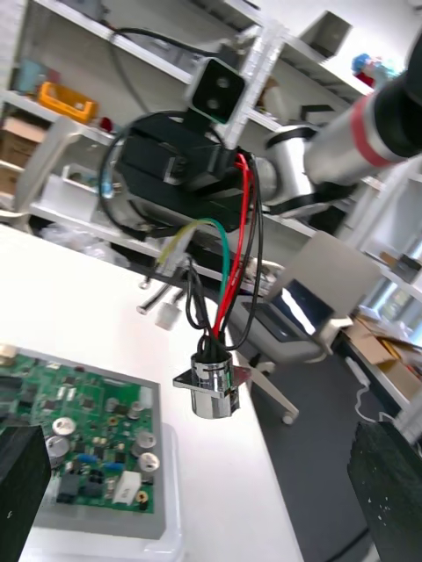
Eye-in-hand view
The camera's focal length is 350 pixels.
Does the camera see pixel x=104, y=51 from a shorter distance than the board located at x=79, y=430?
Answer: No.
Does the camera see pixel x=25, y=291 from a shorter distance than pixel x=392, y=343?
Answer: Yes.
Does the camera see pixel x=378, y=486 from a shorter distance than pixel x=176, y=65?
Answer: Yes.
